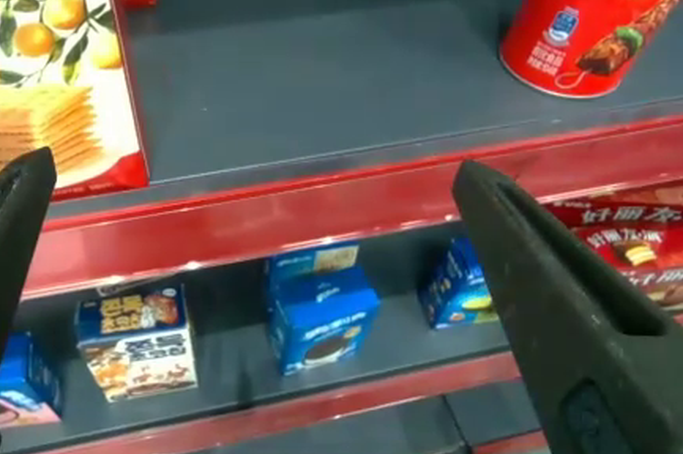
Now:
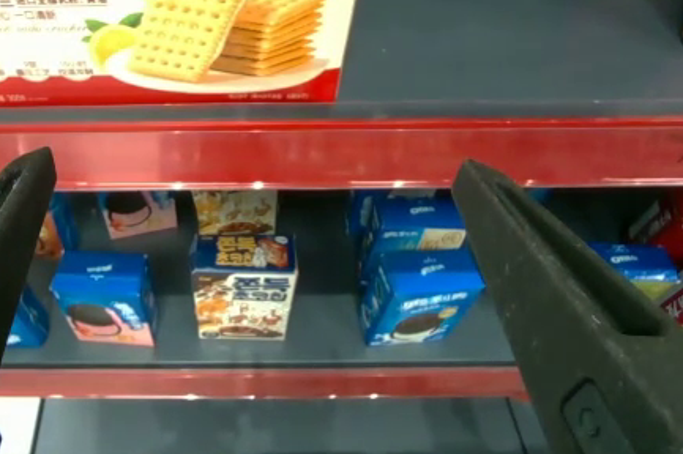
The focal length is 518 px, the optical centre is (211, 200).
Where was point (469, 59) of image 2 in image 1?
[293, 108]
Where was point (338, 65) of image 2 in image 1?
[136, 149]
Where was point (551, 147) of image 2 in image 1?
[386, 194]
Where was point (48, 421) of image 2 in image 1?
out of view
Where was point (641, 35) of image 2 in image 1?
[463, 56]
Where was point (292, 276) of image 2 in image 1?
[185, 330]
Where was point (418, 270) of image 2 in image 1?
[314, 297]
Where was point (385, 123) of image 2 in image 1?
[205, 201]
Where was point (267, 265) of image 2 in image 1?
[156, 324]
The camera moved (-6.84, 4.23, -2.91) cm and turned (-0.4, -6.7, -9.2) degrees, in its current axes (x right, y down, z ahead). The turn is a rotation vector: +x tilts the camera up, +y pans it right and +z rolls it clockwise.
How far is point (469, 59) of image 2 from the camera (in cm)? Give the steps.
Same point in image 1: (293, 108)
Lens distortion: small
Corrected for the turn = (293, 108) rotated by (0.4, 6.7, 9.2) degrees = (371, 121)
Shift in x = 371 - 469 = -98 px
Pixels from centre = 371 - 211 = 160 px
Depth = (focal length * move right - pixels from centre * move ahead) / shift = (518 * (-6.84) - 160 * (-2.91)) / (-98) = (-3543.12 - (-465.6)) / (-98) = -3077.52 / (-98) = 31.4 cm
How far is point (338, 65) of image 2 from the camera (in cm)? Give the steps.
Same point in image 1: (136, 149)
Lens distortion: small
Corrected for the turn = (136, 149) rotated by (0.4, 6.7, 9.2) degrees = (206, 139)
Shift in x = 206 - 338 = -132 px
Pixels from centre = 206 - 211 = -5 px
Depth = (focal length * move right - pixels from centre * move ahead) / shift = (518 * (-6.84) - (-5) * (-2.91)) / (-132) = (-3543.12 - 14.55) / (-132) = -3557.67 / (-132) = 27.0 cm
